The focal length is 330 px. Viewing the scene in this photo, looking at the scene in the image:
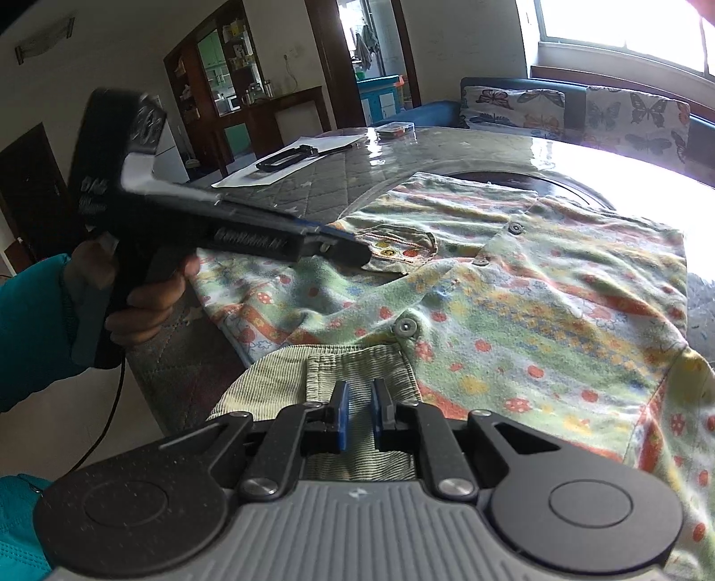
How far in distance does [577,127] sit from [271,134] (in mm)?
2768

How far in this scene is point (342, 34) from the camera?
212.6cm

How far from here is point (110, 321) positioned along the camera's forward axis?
163 mm

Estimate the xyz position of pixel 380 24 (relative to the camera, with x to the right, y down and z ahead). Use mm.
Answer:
(308, -3671, 3129)

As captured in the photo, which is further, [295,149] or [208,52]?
[208,52]

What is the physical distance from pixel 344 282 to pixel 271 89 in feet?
10.141

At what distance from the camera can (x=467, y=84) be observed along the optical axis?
5.328ft

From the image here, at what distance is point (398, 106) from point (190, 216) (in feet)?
13.276

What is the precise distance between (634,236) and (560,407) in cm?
21.8

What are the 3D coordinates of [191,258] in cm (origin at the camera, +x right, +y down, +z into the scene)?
(-9.8, -2.9, 17.7)

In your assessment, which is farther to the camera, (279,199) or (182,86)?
(182,86)

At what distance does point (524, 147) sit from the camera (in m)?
0.467

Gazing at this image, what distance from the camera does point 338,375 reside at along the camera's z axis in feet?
0.593

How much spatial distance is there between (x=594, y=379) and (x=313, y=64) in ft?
10.192

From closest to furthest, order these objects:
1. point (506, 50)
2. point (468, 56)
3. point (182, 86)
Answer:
point (506, 50), point (468, 56), point (182, 86)

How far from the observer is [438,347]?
18.3 cm

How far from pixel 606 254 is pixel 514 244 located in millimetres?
85

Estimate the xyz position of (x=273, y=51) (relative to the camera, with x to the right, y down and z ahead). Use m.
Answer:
(-0.808, -2.469, 2.426)

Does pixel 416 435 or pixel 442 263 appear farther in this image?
pixel 442 263

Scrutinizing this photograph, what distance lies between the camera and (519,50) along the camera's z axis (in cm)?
135.5

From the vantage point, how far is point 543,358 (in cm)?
16.4

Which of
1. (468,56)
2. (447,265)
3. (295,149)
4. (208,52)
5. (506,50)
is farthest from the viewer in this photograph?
(208,52)

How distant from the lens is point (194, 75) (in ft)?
11.341
